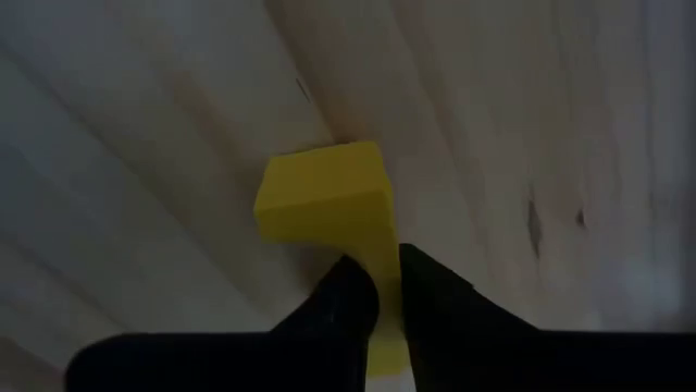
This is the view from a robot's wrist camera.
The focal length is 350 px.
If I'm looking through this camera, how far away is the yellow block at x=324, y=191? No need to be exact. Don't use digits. eight centimetres
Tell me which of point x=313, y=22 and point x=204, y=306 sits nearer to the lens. point x=313, y=22
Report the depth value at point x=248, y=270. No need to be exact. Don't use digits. ten centimetres
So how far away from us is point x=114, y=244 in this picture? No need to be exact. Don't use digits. nine centimetres
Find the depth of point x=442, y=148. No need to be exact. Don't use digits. ten centimetres
